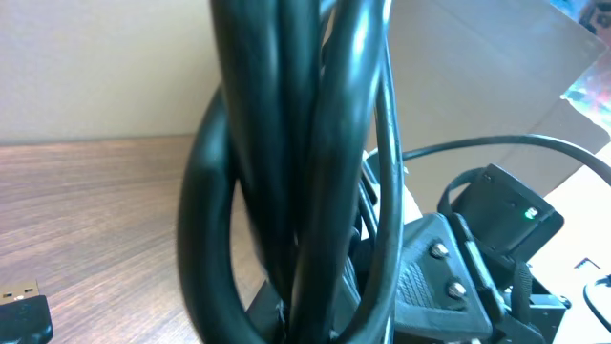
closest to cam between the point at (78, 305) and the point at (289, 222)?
the point at (289, 222)

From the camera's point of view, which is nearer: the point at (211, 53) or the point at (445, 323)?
the point at (445, 323)

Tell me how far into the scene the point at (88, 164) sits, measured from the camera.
19.5 inches

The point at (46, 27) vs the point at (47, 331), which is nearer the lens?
the point at (47, 331)

